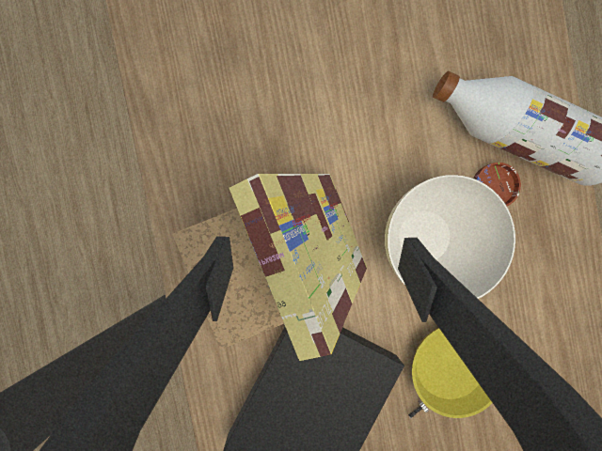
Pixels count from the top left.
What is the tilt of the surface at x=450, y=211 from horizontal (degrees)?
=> 47°
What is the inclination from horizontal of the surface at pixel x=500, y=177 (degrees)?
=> 0°
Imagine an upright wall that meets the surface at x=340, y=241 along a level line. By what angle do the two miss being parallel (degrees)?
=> 23°
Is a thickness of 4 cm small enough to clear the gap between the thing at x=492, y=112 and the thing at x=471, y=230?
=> Yep
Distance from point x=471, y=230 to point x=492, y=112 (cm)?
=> 13 cm
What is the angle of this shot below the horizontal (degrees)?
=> 88°
